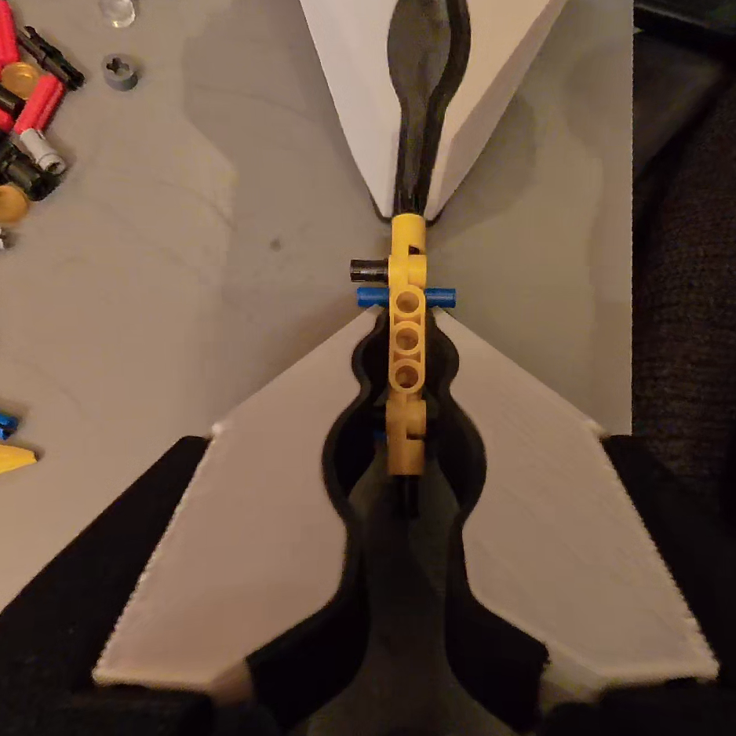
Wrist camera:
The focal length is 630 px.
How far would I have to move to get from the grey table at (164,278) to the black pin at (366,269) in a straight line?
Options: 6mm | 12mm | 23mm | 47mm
47mm

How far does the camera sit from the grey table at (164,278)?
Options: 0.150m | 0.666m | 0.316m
0.150m

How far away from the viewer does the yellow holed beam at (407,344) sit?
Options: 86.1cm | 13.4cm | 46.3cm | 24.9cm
13.4cm

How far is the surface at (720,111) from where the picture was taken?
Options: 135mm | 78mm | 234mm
234mm

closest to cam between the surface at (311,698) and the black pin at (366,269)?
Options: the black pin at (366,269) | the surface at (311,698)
the surface at (311,698)

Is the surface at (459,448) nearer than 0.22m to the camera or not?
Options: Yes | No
Yes

